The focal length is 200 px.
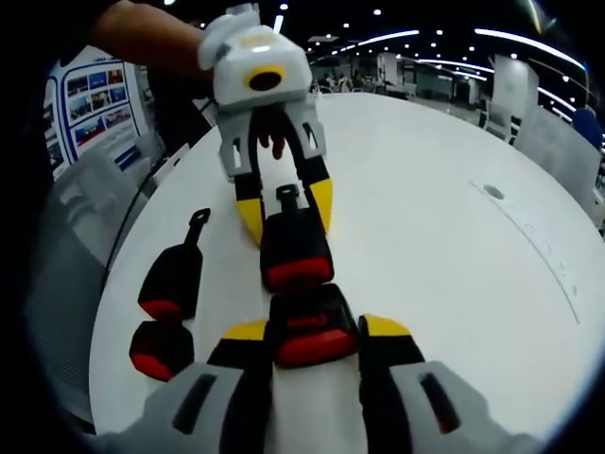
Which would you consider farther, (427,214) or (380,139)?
(380,139)

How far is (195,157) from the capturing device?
0.451m

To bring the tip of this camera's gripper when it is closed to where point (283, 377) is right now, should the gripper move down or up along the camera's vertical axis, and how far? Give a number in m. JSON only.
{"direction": "down", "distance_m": 0.030}

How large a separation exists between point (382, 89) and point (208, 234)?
5.495 m

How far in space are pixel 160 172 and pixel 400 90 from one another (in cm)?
552.1

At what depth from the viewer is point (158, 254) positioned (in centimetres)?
19.2

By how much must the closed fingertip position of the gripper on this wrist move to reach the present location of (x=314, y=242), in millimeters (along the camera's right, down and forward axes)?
(0, -54, 16)

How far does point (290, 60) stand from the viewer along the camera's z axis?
9.6 cm

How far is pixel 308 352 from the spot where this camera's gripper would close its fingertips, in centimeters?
3.3

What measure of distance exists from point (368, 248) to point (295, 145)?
11.2 centimetres

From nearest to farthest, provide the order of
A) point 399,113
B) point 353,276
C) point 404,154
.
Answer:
point 353,276, point 404,154, point 399,113

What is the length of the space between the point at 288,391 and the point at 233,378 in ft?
0.214

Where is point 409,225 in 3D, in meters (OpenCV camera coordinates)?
(0.102, -0.006, 0.184)

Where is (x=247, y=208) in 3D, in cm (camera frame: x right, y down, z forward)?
(-5.2, -1.9, 16.2)

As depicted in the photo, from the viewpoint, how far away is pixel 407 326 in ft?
0.375

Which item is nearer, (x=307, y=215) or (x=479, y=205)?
(x=307, y=215)

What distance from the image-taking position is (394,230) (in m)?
0.182

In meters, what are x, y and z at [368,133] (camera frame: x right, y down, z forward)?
(0.137, -0.226, 0.411)

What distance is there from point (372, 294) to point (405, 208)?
4.54 inches

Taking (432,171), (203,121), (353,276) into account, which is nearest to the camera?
(353,276)

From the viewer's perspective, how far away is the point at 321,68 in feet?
14.251

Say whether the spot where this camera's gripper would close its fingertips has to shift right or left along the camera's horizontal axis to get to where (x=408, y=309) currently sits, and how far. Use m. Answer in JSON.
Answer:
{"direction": "right", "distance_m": 0.068}

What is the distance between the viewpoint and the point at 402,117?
54.8 cm

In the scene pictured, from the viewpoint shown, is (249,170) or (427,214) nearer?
(249,170)

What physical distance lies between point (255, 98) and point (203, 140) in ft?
2.104

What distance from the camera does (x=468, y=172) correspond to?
26.1cm

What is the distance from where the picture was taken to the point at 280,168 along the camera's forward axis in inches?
12.03
